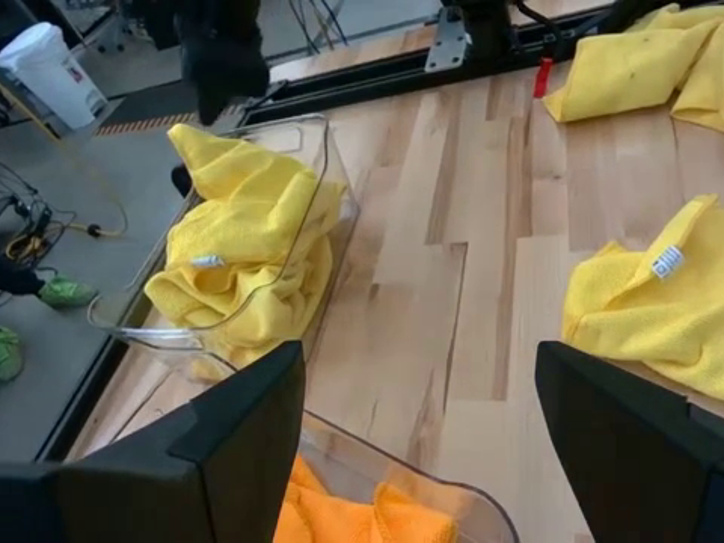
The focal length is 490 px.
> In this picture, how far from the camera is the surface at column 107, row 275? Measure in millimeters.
2307 millimeters
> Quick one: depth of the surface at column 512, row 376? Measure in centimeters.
35.3 centimeters
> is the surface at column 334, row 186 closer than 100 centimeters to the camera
yep
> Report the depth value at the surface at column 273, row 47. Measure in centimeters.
340.4 centimeters
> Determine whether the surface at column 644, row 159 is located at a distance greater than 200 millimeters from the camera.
yep
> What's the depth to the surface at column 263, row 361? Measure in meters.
0.093 meters
